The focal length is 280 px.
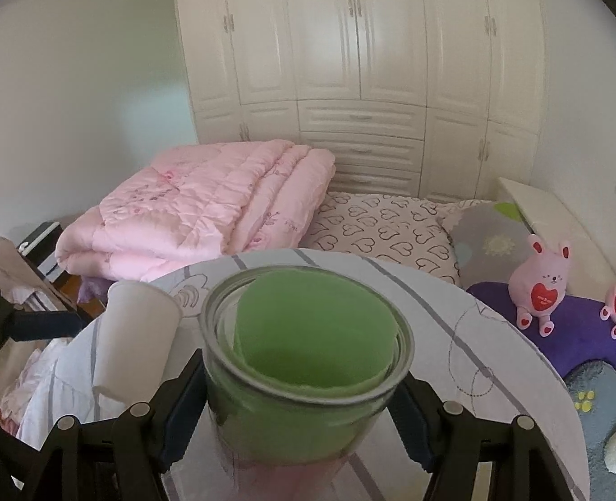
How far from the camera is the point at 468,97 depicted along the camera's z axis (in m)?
1.273

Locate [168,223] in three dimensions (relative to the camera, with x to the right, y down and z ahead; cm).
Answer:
(-40.1, -8.6, 73.4)

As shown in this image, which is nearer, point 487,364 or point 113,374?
point 113,374

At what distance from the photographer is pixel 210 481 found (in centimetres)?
12.8

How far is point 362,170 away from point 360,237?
82.8 cm

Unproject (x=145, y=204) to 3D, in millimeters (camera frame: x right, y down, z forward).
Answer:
(-563, -177, 848)

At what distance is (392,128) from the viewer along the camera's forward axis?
5.083 ft

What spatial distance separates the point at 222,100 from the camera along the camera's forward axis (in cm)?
168.9

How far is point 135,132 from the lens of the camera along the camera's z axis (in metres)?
2.098

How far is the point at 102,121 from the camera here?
1735mm

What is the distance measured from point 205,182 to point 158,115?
1.989 meters

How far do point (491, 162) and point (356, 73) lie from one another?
0.994 m

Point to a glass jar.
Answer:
(306, 371)

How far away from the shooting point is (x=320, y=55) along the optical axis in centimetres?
138.0

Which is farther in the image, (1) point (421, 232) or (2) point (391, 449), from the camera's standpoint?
(1) point (421, 232)

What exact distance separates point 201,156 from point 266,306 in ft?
4.370

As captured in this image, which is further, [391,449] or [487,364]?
[487,364]

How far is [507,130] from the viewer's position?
1.283 m
